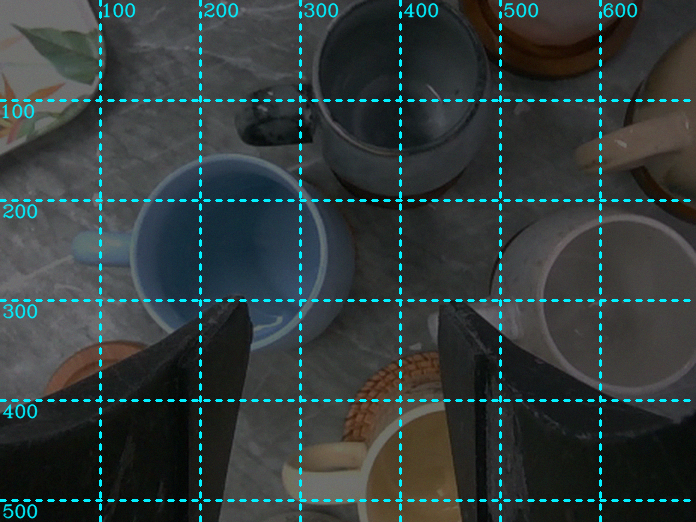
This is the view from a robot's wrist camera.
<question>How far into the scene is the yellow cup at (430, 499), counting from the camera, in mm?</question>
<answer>333mm</answer>
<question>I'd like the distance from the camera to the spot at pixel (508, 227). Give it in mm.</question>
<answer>351mm</answer>
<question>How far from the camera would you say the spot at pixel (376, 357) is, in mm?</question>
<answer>352mm</answer>
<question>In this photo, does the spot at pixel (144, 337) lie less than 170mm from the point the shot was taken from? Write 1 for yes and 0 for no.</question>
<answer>0</answer>
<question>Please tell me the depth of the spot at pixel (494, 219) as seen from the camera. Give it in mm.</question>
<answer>351mm</answer>
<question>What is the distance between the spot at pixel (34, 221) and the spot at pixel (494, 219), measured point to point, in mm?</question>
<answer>284mm</answer>
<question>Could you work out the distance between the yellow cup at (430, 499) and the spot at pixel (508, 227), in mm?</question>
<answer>162mm</answer>
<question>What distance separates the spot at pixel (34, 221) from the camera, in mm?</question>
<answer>373mm</answer>
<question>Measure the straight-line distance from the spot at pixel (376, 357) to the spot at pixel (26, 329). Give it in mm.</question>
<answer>215mm</answer>
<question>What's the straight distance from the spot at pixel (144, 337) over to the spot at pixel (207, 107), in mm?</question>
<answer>146mm</answer>
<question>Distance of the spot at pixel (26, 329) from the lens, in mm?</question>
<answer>369mm</answer>
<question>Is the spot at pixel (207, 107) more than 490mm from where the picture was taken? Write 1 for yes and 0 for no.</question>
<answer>0</answer>
